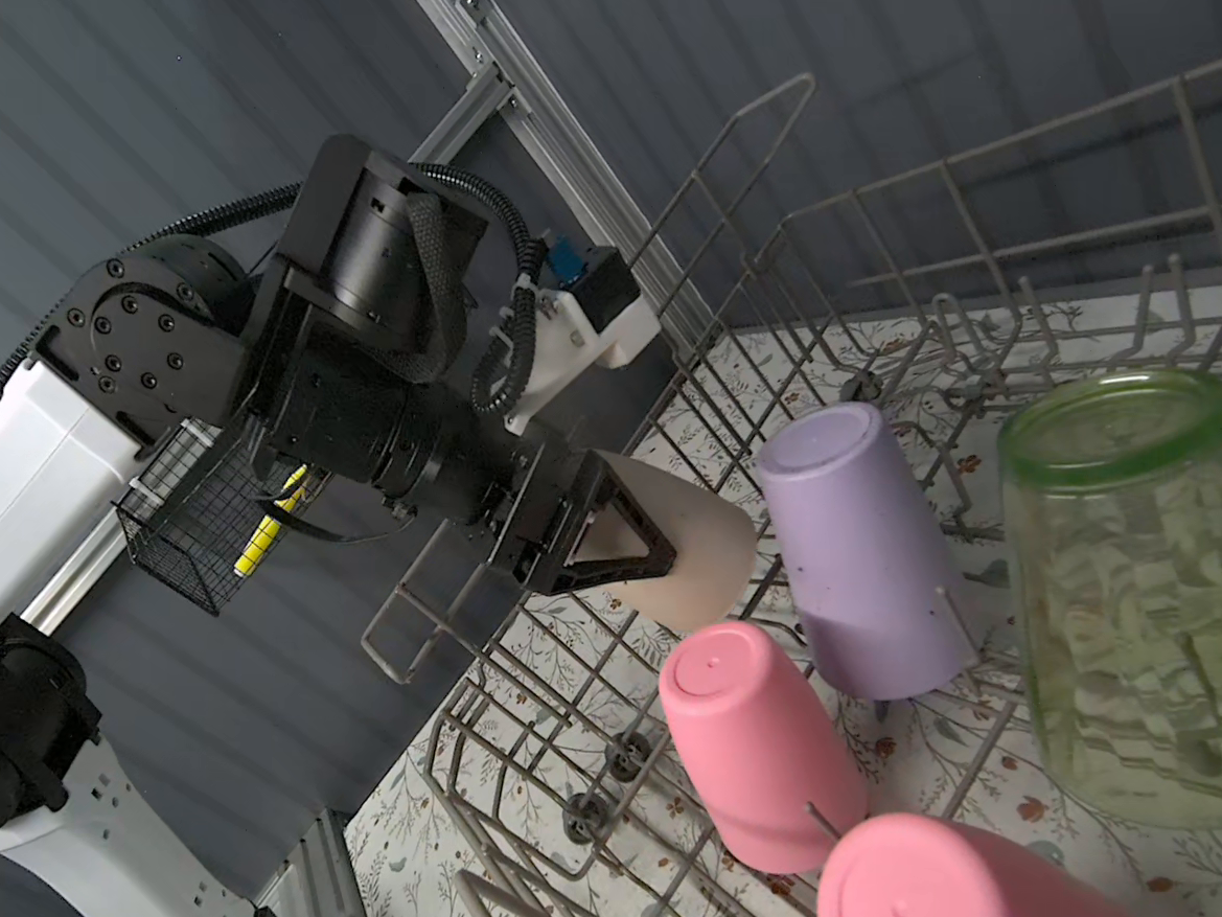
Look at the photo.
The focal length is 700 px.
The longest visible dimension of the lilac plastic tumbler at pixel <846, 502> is 14.2 centimeters.
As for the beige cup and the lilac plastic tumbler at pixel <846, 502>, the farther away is the beige cup.
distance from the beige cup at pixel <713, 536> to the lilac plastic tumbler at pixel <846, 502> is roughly 7.1 centimeters
